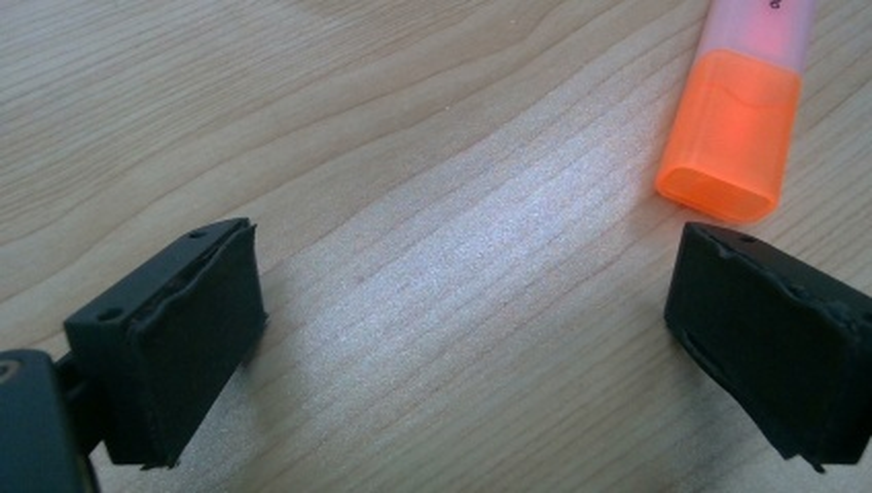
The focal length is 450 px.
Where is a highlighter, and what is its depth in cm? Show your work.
Position in the image: (737, 124)
Endpoints: (683, 94), (793, 116)
Span in pixels = √((793 - 683)² + (116 - 94)²) = 112 px
Real span ≈ 2.6 cm
Distance = focal length × real span / span in pixels = 450 × 2.6 / 112 = 10.4 cm
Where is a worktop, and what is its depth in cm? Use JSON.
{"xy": [412, 155], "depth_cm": 11.5}
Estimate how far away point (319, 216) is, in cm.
10.8
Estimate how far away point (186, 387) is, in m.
0.07
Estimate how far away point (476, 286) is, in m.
0.10
